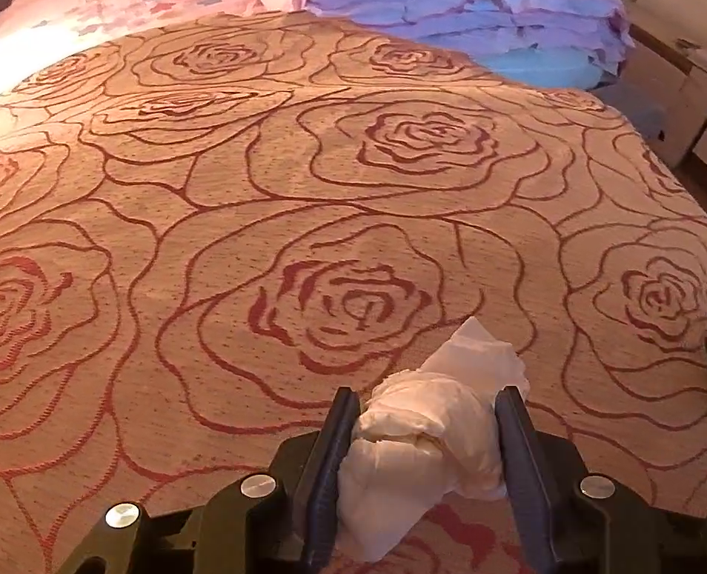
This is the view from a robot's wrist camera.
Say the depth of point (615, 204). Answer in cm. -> 22.0 centimeters
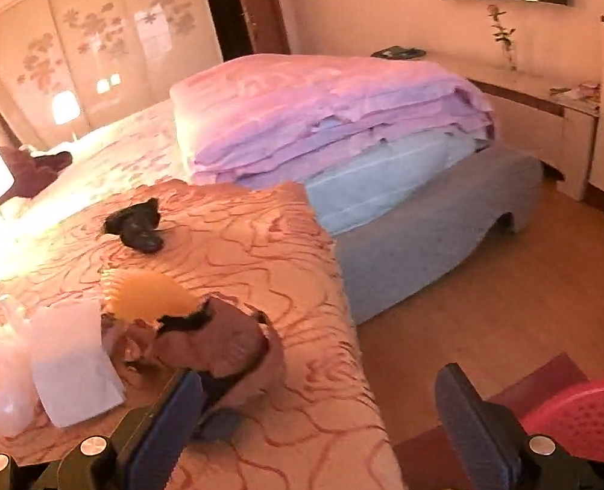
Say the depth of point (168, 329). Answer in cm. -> 17.3 centimeters
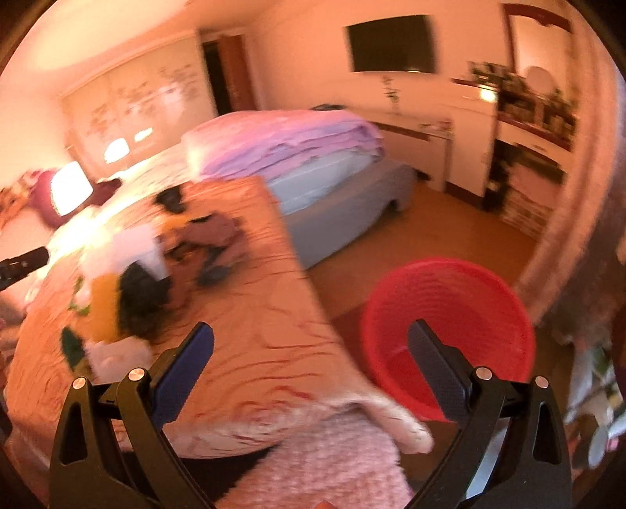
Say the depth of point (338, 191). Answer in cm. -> 102.0 centimeters
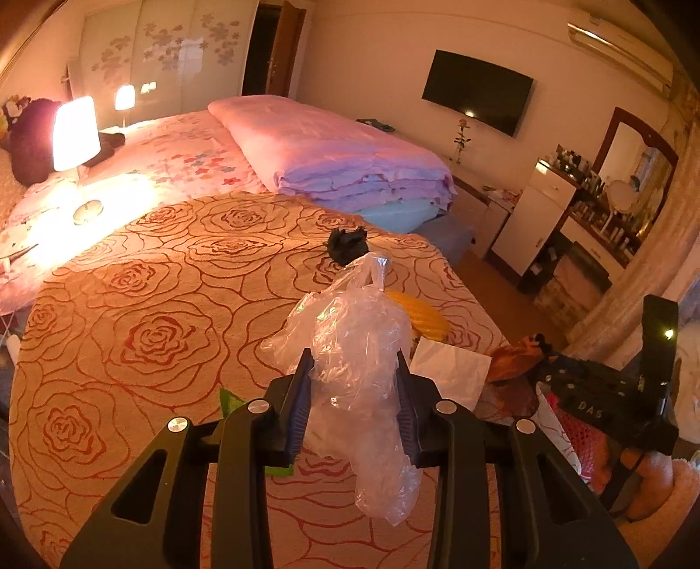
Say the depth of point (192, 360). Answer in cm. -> 19.8 centimeters
